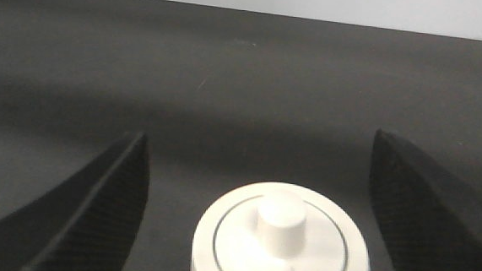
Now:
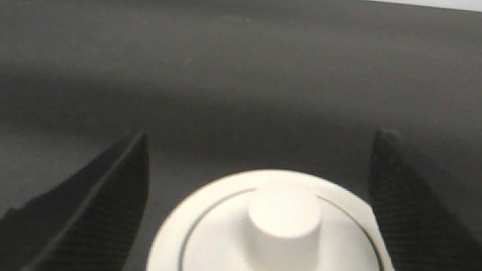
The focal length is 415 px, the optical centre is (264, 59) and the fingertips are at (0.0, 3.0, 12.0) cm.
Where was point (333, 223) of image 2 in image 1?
[316, 220]
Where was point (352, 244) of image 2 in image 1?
[328, 236]
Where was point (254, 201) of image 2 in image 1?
[262, 203]
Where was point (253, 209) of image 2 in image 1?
[261, 208]
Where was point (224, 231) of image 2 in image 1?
[240, 224]
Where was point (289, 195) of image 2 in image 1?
[286, 200]
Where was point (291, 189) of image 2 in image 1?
[288, 196]
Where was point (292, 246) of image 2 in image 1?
[287, 232]
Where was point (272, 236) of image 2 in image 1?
[274, 226]
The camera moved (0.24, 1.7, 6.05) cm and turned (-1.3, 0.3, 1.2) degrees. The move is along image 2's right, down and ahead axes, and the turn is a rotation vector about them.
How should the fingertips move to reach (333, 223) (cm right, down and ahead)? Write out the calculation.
Match in image 1: (316, 220)
Lens distortion: small
Corrected for the turn = (316, 220) rotated by (1.3, -0.3, -1.2) degrees = (317, 208)
Disparity in x = 317 - 333 = -16 px
Pixels from centre = 317 - 264 = 53 px
Depth = (focal length * move right - pixels from centre * move ahead) / disparity = (415 * 0.24 - 53 * 6.05) / (-16) = (99.6 - 320.65) / (-16) = -221.05 / (-16) = 13.8 cm
Right of the camera = (x - centre x) * depth / focal length = (333 - 264) * 13.8 / 415 = 2.3 cm
Down from the camera = (y - centre y) * depth / focal length = (223 - 59) * 13.8 / 415 = 5.5 cm
From the fingertips = (right, down, depth) - fingertips = (2.3, 5.5, 13.8) - (0.0, 3.0, 12.0) = (2.3, 2.5, 1.8) cm
Would the fingertips close on that exact spot? no
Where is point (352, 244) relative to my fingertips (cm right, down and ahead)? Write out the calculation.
Match in image 1: (328, 236)
Lens distortion: small
Corrected for the turn = (328, 236) rotated by (1.3, -0.3, -1.2) degrees = (329, 224)
Disparity in x = 329 - 352 = -23 px
Pixels from centre = 329 - 264 = 65 px
Depth = (focal length * move right - pixels from centre * move ahead) / disparity = (415 * 0.24 - 65 * 6.05) / (-23) = (99.6 - 393.25) / (-23) = -293.65 / (-23) = 12.8 cm
Right of the camera = (x - centre x) * depth / focal length = (352 - 264) * 12.8 / 415 = 2.7 cm
Down from the camera = (y - centre y) * depth / focal length = (244 - 59) * 12.8 / 415 = 5.7 cm
From the fingertips = (right, down, depth) - fingertips = (2.7, 5.7, 12.8) - (0.0, 3.0, 12.0) = (2.7, 2.7, 0.8) cm
Would the fingertips close on that exact spot? no
